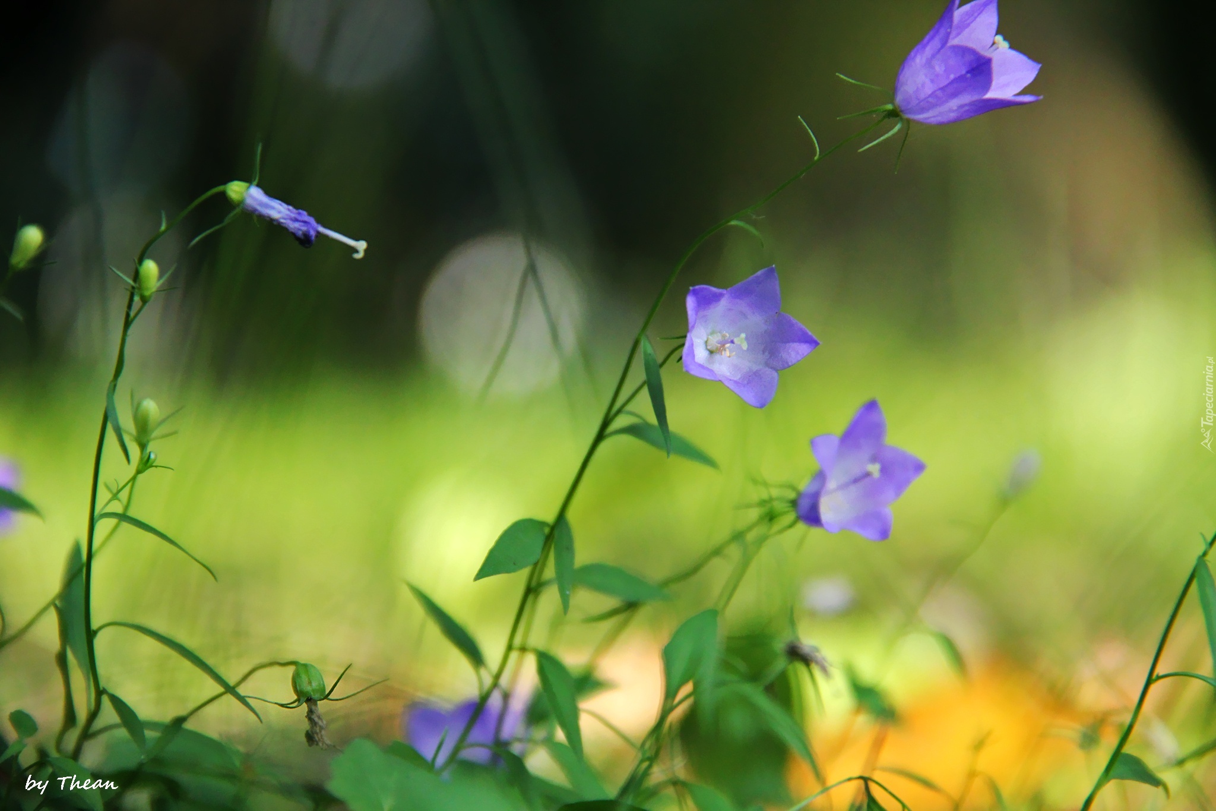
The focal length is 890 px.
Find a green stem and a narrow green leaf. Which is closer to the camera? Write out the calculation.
Green stem: pixel (605, 423), depth ≈ 18.6 cm
Narrow green leaf: pixel (187, 658), depth ≈ 16.5 cm
Depths: 16.5 < 18.6
Closer to the camera: narrow green leaf
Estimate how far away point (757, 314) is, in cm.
20.5
